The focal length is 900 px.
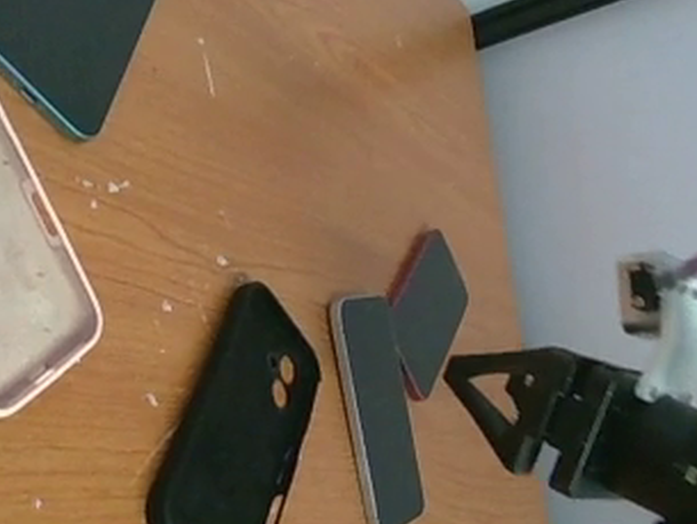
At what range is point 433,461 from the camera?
0.630 meters

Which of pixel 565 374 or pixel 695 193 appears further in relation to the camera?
pixel 695 193

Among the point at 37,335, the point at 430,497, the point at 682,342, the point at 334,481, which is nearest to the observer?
the point at 37,335

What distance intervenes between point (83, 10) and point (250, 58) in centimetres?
15.3

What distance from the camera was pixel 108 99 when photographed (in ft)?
1.286

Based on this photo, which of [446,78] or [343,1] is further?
[446,78]

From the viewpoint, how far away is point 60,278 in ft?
1.134

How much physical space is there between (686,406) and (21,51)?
1.141 feet

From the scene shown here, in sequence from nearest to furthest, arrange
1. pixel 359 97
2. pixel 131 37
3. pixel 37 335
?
pixel 37 335
pixel 131 37
pixel 359 97

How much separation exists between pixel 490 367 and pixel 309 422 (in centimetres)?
9.9

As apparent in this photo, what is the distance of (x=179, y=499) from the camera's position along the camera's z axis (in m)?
0.373

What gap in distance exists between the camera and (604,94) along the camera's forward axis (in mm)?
941

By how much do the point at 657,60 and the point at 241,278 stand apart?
61.8 cm

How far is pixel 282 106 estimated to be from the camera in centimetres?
55.2

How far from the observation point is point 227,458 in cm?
41.3

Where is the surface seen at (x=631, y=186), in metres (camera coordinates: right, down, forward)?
(0.276, -0.073, 0.905)

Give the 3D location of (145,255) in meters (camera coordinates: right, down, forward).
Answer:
(-0.093, -0.003, 0.403)

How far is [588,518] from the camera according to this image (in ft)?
2.779

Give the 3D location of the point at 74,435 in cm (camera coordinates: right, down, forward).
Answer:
(-10.7, 6.8, 33.9)

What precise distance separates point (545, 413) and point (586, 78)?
0.592m

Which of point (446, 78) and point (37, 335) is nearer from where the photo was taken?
point (37, 335)

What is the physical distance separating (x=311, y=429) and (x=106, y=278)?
0.560 ft

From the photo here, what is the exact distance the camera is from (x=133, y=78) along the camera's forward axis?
0.425 meters
